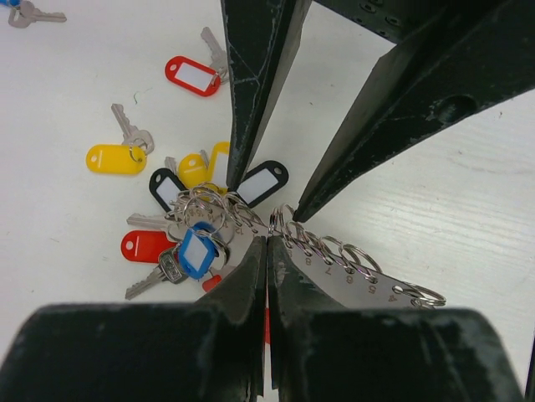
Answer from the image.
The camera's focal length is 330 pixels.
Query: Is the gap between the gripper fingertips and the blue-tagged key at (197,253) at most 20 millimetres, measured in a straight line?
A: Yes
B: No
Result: B
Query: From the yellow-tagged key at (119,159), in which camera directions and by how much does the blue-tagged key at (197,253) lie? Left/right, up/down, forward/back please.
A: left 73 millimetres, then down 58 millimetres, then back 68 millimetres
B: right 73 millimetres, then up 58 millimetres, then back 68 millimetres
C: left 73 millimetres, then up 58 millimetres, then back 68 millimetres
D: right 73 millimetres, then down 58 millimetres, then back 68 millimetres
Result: D
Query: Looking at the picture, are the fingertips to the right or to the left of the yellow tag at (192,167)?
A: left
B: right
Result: B
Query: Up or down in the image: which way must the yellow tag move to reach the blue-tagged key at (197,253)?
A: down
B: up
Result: A
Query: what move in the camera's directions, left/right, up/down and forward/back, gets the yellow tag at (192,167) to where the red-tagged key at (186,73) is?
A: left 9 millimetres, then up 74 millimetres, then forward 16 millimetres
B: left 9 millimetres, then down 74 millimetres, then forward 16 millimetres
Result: A
